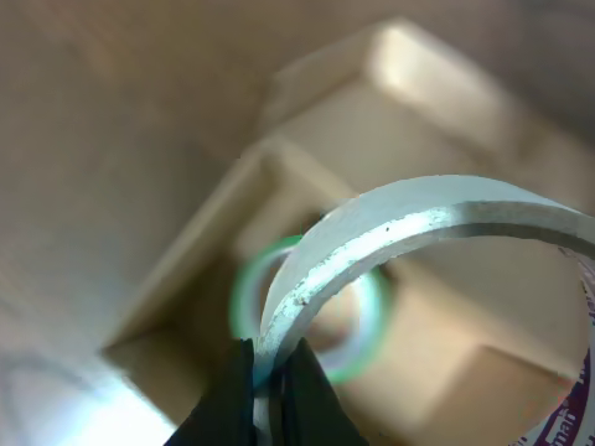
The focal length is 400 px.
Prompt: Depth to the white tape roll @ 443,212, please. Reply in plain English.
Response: Along the camera's viewing axis, the white tape roll @ 443,212 is 7.2 cm out.

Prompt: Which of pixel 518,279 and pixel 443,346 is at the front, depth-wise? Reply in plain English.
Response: Looking at pixel 518,279 and pixel 443,346, what sits nearer the lens is pixel 518,279.

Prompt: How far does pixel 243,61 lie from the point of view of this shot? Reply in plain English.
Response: Pixel 243,61 is at a depth of 30.9 cm.

